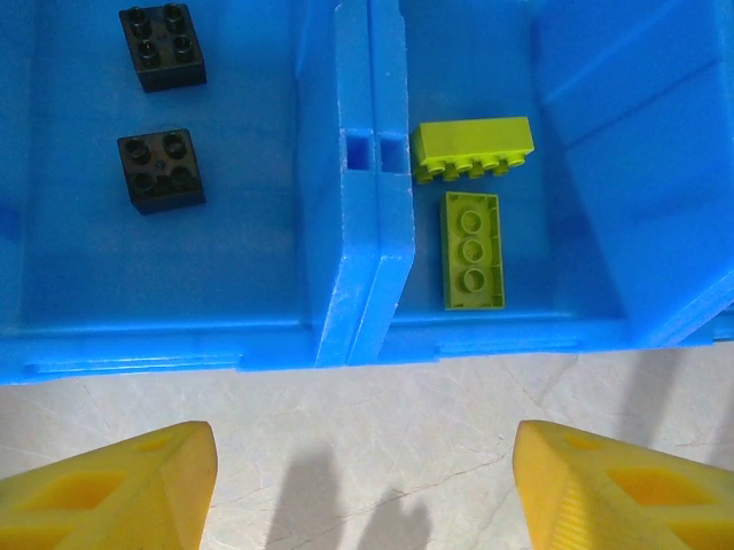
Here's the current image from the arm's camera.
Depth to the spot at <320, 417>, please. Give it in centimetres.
I'd estimate 23.0 centimetres.
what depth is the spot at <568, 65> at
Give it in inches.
I'd say 10.3 inches.
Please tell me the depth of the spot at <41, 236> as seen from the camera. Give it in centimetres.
Approximately 20.7 centimetres.
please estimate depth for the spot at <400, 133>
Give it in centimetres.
The spot at <400, 133> sits about 13.7 centimetres away.
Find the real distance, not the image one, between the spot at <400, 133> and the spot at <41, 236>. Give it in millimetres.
roughly 177 millimetres
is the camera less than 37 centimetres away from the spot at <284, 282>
Yes
